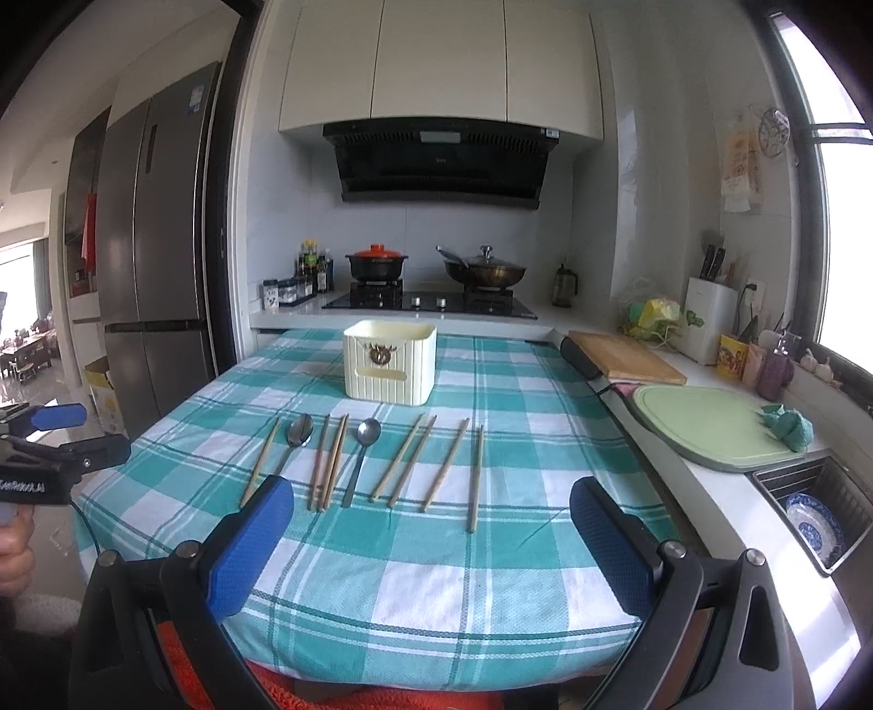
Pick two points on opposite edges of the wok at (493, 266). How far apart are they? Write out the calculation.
Physical span ≈ 30.5 cm
Opposite edges: (444, 264), (525, 268)
Span in pixels = √((525 − 444)² + (268 − 264)²) = 81 px
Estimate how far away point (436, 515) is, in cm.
36.7
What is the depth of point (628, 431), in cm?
50.3
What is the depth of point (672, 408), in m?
0.47
